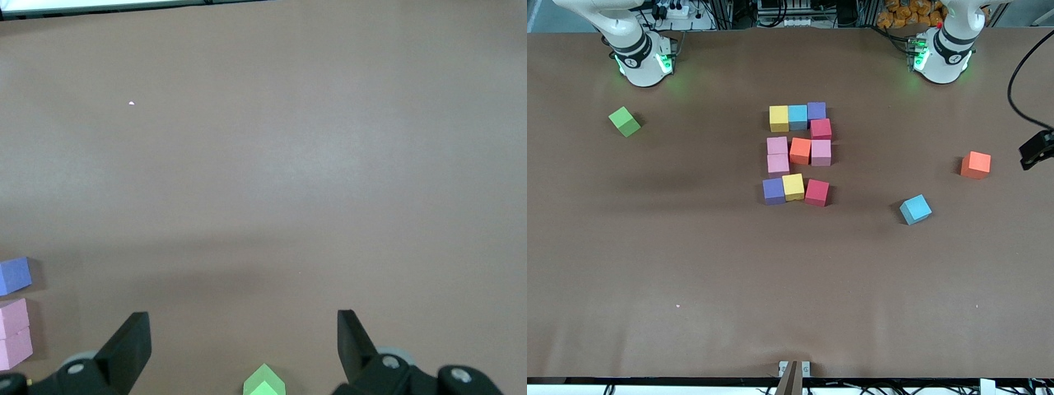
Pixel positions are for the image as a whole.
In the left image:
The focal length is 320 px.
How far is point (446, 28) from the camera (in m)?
0.61
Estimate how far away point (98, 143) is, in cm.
64.5
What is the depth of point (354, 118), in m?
0.63
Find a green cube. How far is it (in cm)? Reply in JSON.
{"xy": [263, 382], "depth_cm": 60.0}
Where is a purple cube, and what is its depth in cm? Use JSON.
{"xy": [15, 275], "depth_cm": 62.9}
